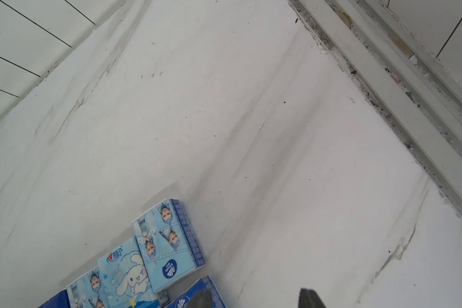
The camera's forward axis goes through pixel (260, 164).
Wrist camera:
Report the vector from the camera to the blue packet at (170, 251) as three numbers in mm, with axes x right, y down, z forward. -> (-82, 81, 243)
